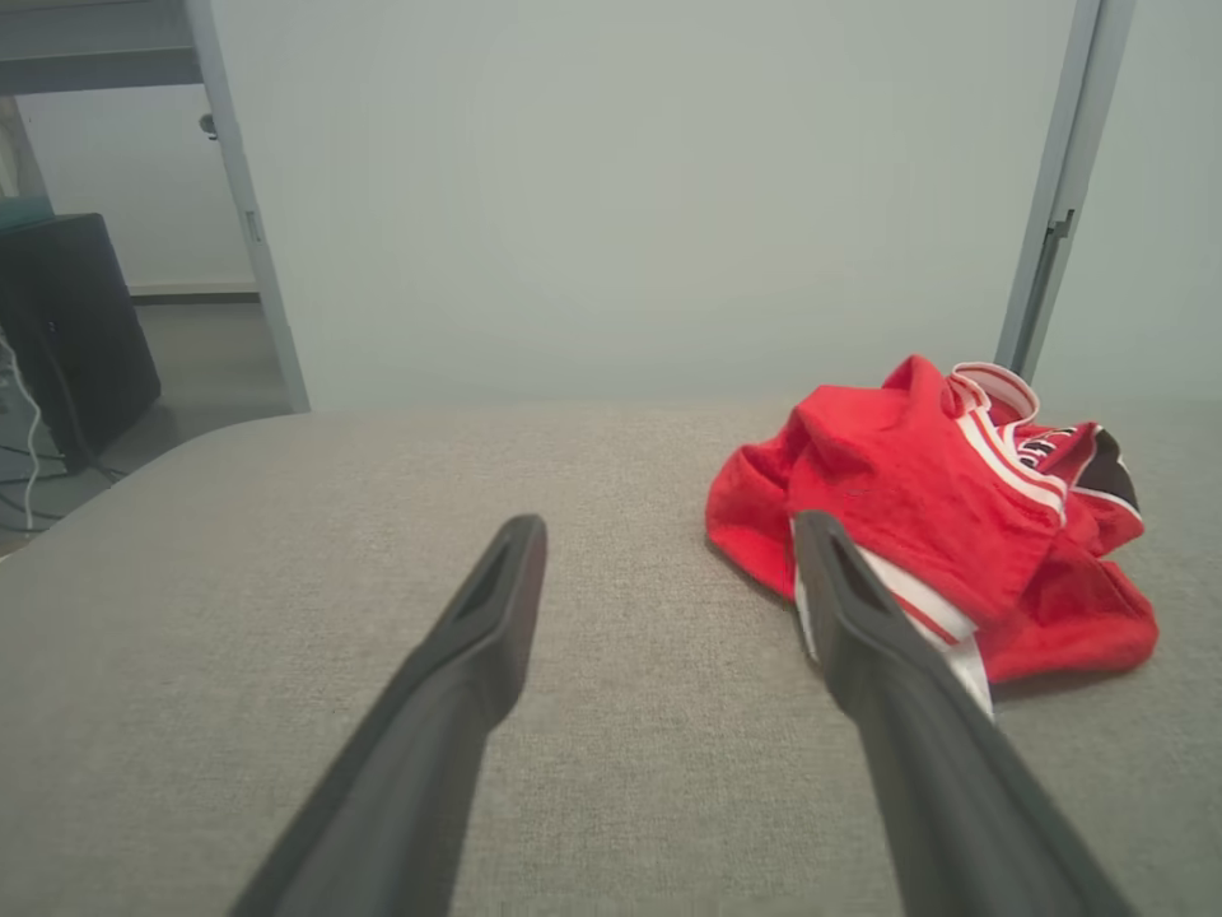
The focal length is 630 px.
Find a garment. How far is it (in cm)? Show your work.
Location: (983, 504)
Opposite edges: (787, 422), (1156, 630)
Size in the image = √((1156 - 787)² + (630 - 422)²) = 424 px
Actual size ≈ 18.4 cm
Depth = focal length · actual size / size in the image = 630 · 18.4 / 424 = 27.3 cm
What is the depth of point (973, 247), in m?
0.798
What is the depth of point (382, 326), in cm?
81.1
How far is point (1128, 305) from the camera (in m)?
0.844
